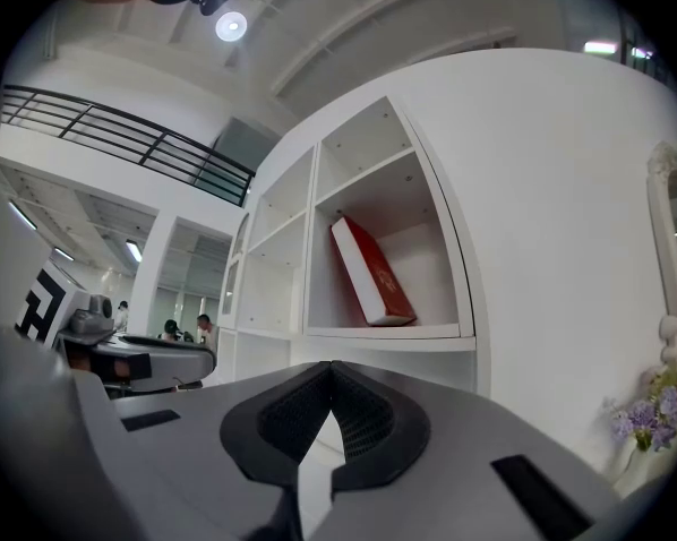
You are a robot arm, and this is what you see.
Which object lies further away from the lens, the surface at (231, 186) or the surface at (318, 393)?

the surface at (231, 186)

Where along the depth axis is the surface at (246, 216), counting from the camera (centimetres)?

86.1 cm

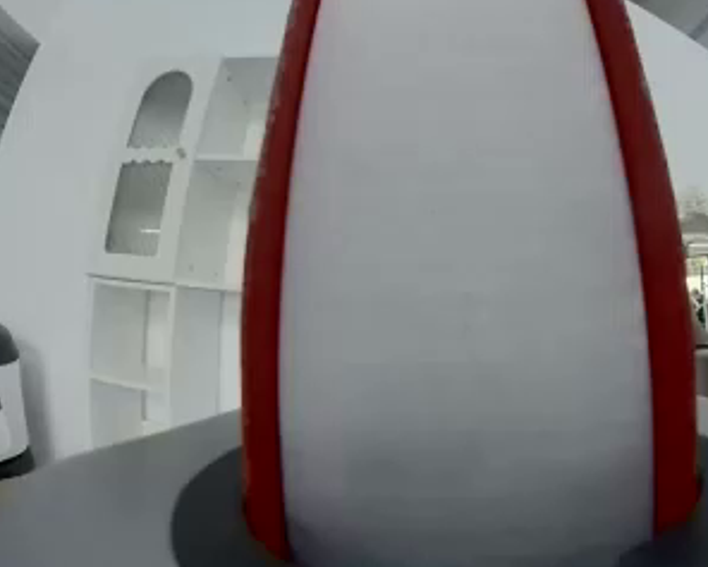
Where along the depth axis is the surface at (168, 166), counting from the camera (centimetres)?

96.2 cm

